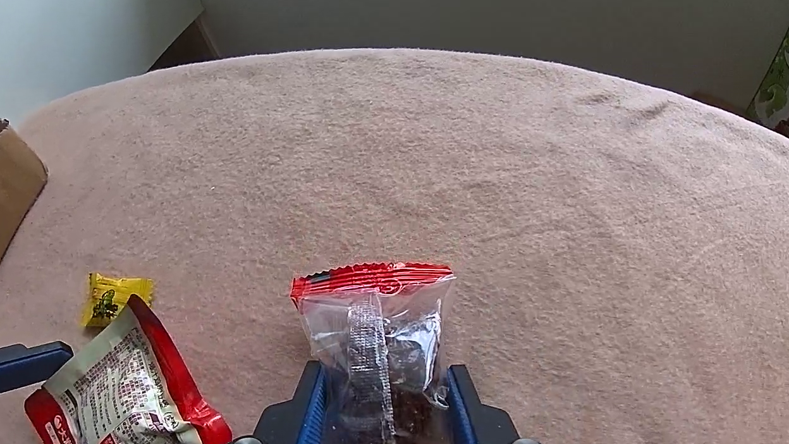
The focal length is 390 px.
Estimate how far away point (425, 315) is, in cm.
10.9
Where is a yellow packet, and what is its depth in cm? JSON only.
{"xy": [107, 293], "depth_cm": 14.9}
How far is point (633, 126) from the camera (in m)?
0.158
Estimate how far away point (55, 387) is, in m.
0.125
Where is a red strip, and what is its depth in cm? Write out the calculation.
Pixel: (387, 279)
Opposite edges: (290, 290), (450, 269)
Apparent size = sqrt((450 - 290)**2 + (290 - 269)**2) = 161 px
Real size ~ 5.2 cm
Distance = focal length * real size / apparent size = 390 * 5.2 / 161 = 12.6 cm
